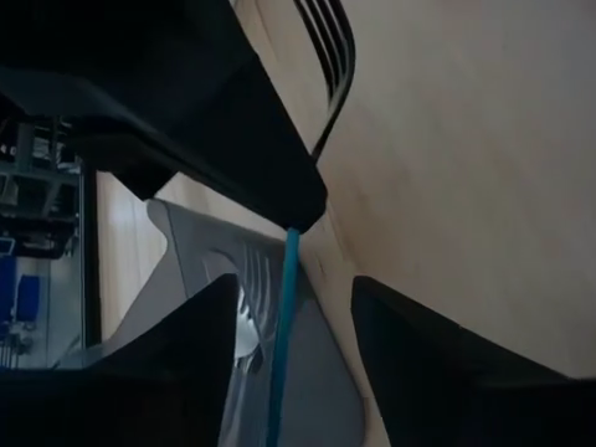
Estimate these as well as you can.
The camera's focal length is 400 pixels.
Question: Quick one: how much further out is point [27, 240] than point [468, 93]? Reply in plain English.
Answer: That's about 3751 millimetres.

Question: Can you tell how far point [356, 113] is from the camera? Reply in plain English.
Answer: Depth: 210 millimetres.

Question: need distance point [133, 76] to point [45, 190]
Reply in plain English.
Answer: About 4442 millimetres apart.

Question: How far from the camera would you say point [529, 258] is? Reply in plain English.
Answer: 142 millimetres from the camera.

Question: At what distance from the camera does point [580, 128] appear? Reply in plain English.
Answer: About 137 millimetres.

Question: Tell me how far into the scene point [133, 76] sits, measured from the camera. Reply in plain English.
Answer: About 88 millimetres from the camera.

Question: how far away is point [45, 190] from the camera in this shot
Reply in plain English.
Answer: Its depth is about 3773 millimetres.

